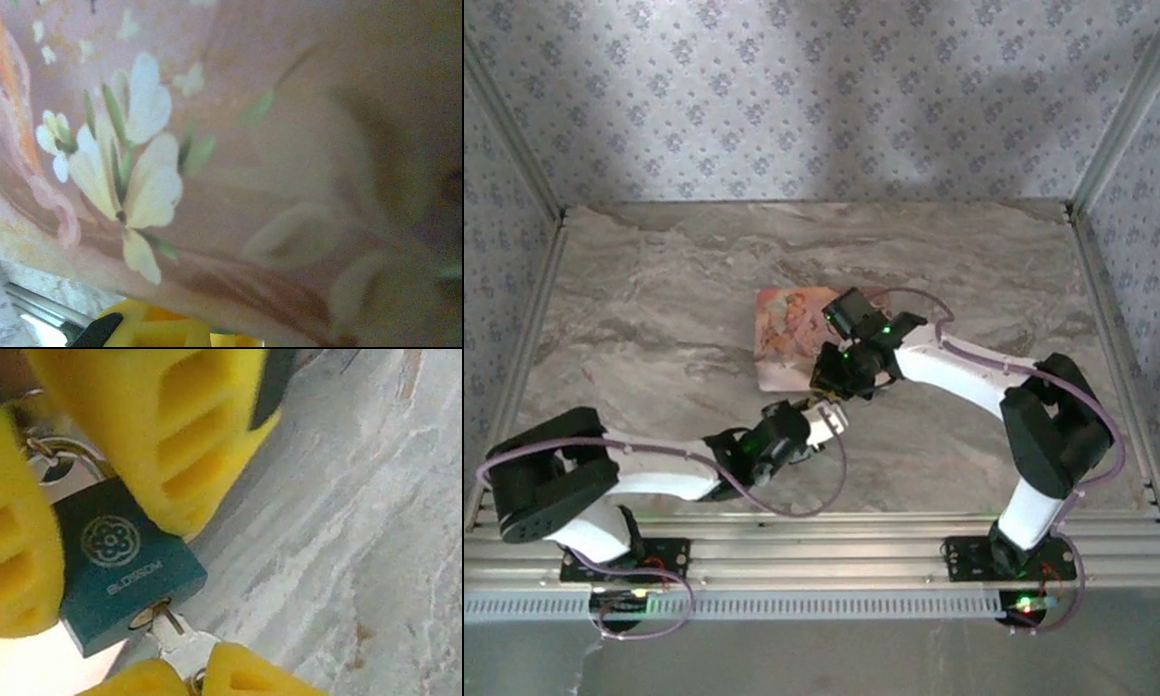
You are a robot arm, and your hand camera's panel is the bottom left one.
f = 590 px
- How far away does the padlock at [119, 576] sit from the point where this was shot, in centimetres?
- 11.0 centimetres
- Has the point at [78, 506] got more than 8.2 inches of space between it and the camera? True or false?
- false
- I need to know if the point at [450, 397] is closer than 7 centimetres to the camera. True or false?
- false
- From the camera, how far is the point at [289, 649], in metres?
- 0.159 metres
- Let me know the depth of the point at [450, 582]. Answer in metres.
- 0.145 metres
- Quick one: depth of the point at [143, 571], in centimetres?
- 11.0 centimetres
